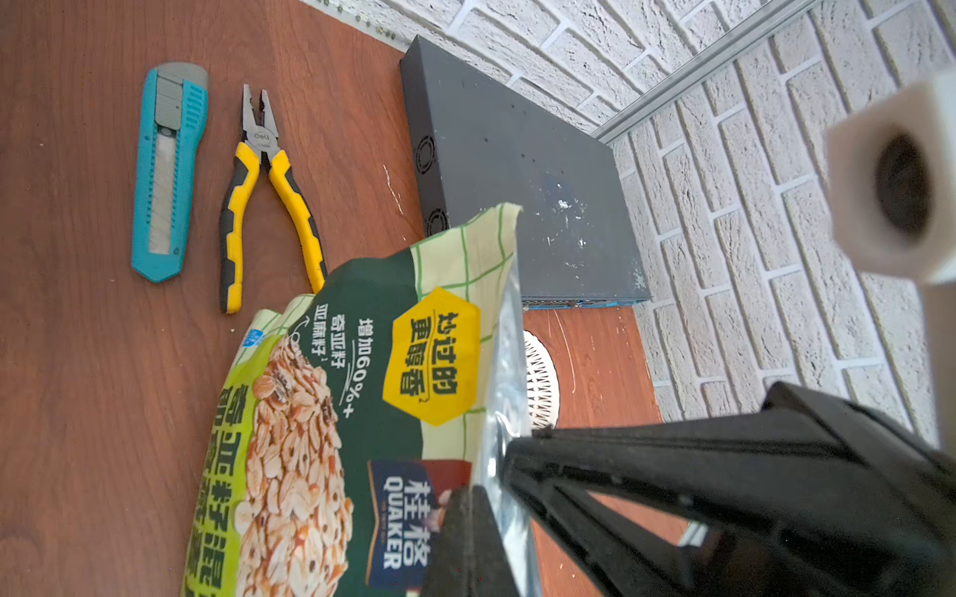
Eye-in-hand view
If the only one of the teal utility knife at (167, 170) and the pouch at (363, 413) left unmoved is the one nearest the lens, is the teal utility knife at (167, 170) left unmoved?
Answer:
no
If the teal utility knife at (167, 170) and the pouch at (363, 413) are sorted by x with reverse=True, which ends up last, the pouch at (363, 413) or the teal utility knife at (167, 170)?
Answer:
the teal utility knife
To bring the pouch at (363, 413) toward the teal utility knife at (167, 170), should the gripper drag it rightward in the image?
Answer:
no
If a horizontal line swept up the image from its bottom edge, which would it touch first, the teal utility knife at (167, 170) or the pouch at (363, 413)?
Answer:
the pouch
